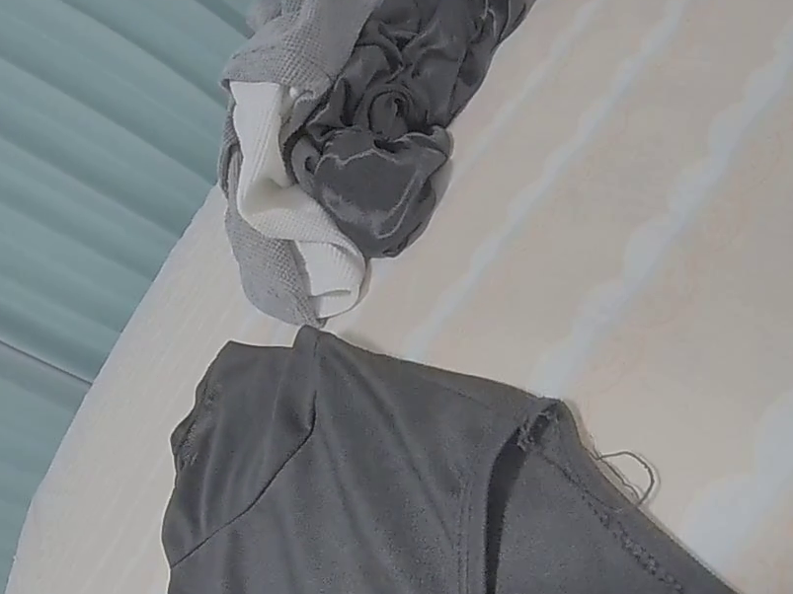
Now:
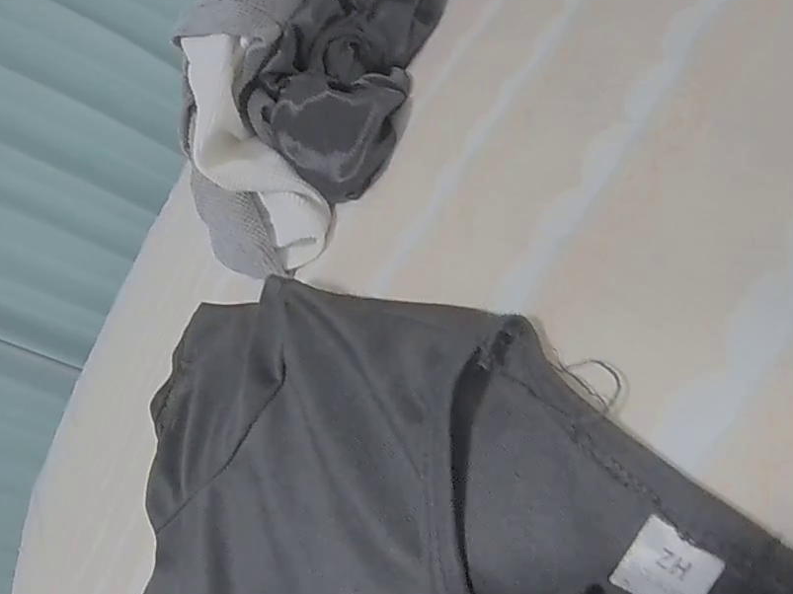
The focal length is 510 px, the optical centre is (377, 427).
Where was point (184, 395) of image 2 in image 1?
[206, 431]
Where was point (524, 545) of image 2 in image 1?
out of view
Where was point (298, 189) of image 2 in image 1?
[336, 241]
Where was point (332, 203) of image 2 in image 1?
[368, 258]
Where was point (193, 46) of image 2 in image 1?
[241, 90]
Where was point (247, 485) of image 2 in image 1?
[270, 531]
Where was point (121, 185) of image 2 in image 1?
[145, 205]
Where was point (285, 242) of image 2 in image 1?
[319, 291]
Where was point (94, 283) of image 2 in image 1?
[110, 299]
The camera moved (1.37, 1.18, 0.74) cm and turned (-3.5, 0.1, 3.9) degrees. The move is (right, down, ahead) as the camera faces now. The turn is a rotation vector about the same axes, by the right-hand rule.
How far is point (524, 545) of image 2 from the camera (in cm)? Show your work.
Same point in image 1: out of view, so can't triangulate
Estimated depth ≈ 13.0 cm
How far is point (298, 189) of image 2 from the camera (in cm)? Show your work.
Same point in image 1: (336, 241)
Lens distortion: too large to triangulate
Estimated depth ≈ 28.4 cm
